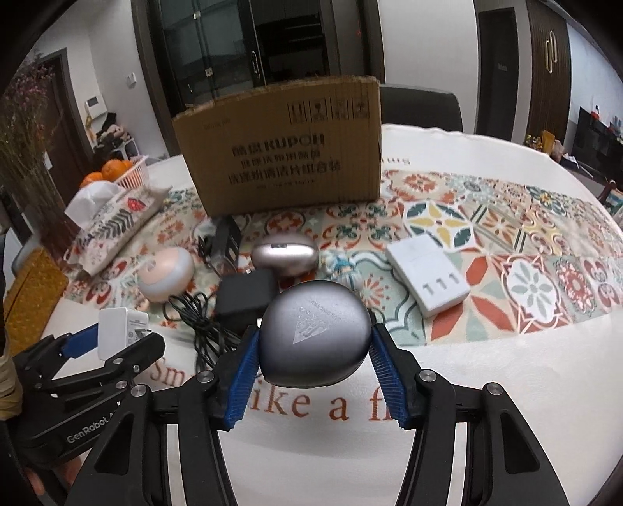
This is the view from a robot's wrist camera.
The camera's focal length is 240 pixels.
Q1. Width of the small silvery oval gadget near (316,327) please. Report lengths in centimeters.
A1. 5.1 centimetres

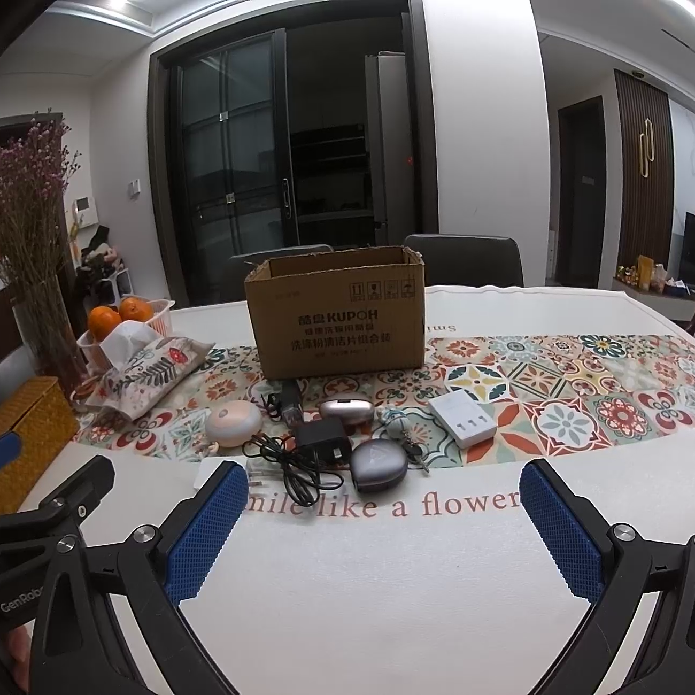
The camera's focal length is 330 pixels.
Q2. Width of the brown cardboard box near (340,312) please. Report lengths in centimeters.
A2. 22.6 centimetres

